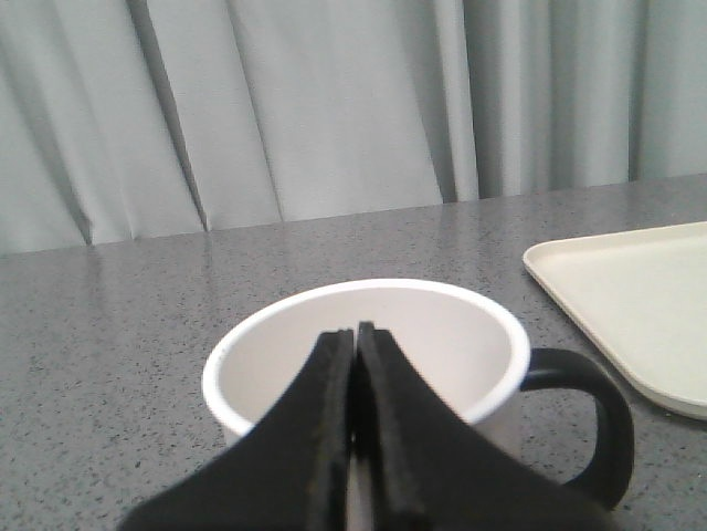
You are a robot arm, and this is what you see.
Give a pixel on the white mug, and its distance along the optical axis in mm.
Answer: x=442, y=331, 193mm
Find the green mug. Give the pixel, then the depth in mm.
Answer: Green mug not found.
